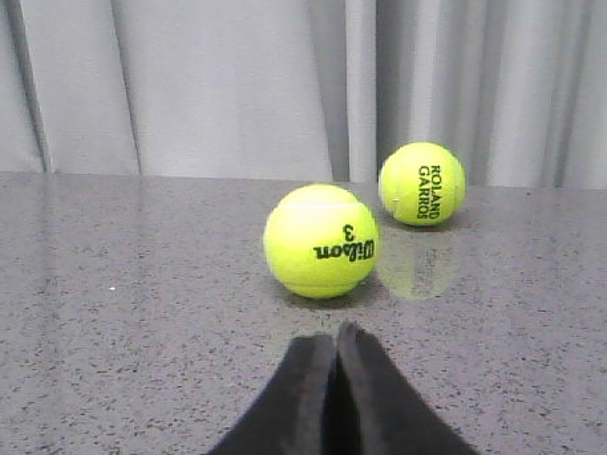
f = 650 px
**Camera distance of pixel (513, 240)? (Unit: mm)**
499 mm.

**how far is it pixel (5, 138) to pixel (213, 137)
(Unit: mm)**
212 mm.

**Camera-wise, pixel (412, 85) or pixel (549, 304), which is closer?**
Pixel (549, 304).

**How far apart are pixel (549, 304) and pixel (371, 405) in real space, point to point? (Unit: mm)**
330 mm.

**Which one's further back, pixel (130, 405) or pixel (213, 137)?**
Pixel (213, 137).

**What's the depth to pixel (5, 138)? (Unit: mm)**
687 mm.

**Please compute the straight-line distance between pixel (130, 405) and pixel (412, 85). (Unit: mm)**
460 mm.

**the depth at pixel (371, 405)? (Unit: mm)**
91 mm.

